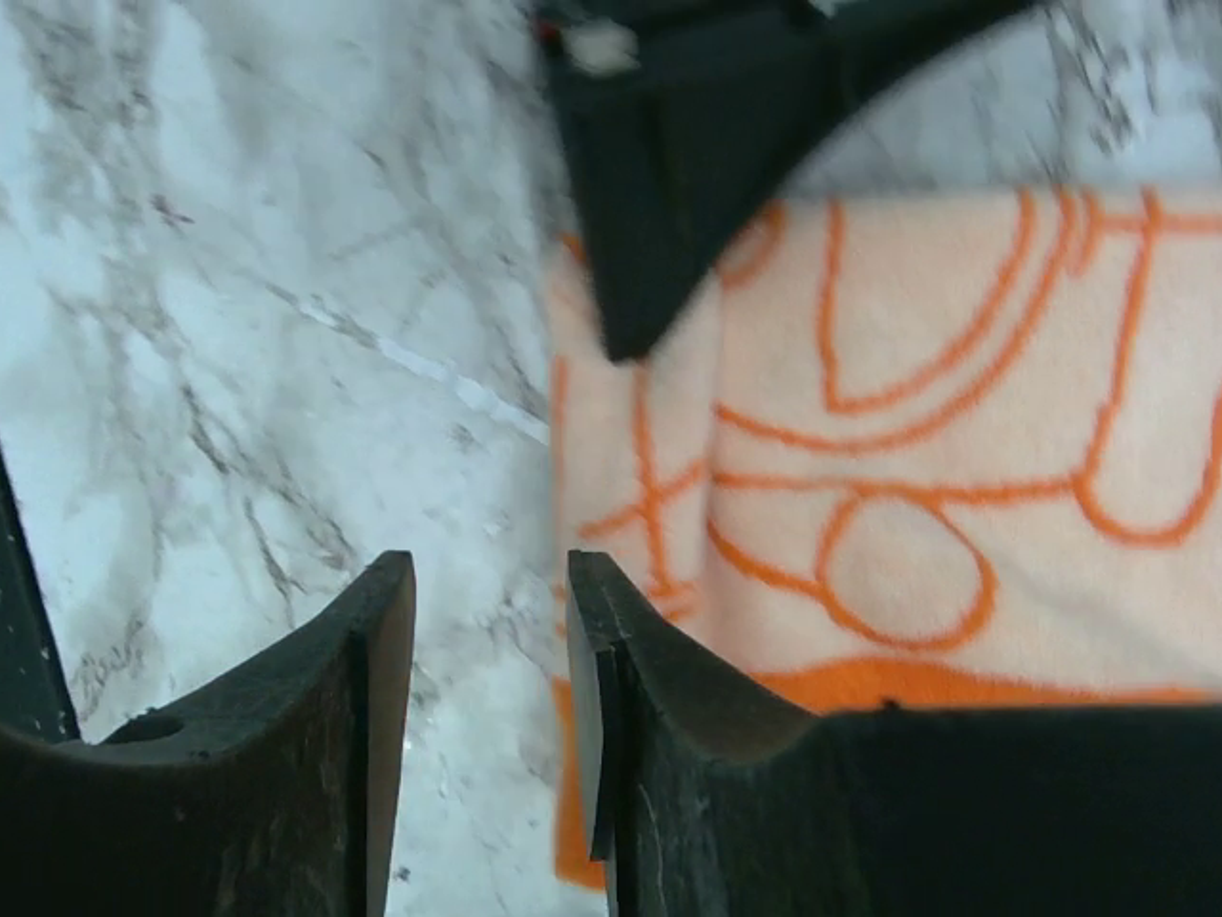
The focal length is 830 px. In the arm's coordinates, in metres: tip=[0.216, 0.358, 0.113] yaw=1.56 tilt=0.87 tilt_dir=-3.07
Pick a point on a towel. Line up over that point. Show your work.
Towel: at (949, 472)
Where the gripper would land: (538, 522)
Offset right in the image ≈ 0.112 m
Offset up in the image ≈ 0.014 m
Image right, in the arm's axes = (cos(yaw), sin(yaw)) = (cos(1.56), sin(1.56)) = (0.011, 1.000)
Image up, in the arm's axes = (-sin(yaw), cos(yaw)) = (-1.000, 0.011)
Move = offset right × image right + offset up × image up = 0.112 × (0.011, 1.000) + 0.014 × (-1.000, 0.011) = (-0.013, 0.112) m
Target = tip + move = (0.216, 0.358) + (-0.013, 0.112) = (0.203, 0.470) m
Length of the move = √((-0.013)² + 0.112²) = 0.113 m
Lined up before moving (within 0.02 m)? 0.113 ≥ 0.02, so no
